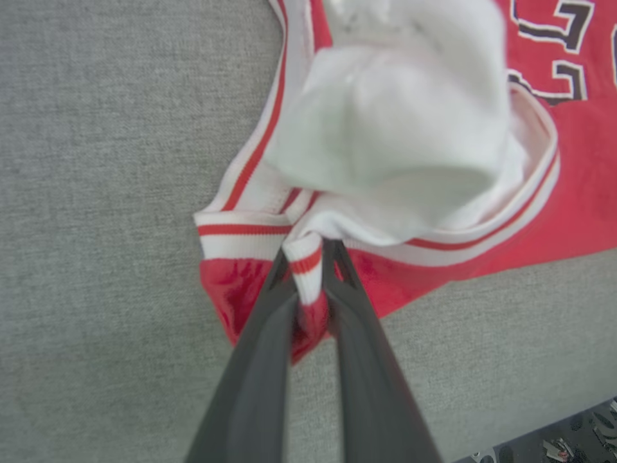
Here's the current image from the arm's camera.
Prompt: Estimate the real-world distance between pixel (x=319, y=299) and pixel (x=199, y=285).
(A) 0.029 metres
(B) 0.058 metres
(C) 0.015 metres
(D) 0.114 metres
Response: B

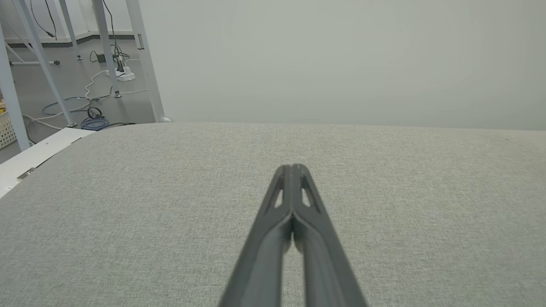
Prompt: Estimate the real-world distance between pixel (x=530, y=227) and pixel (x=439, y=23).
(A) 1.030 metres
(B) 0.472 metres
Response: B

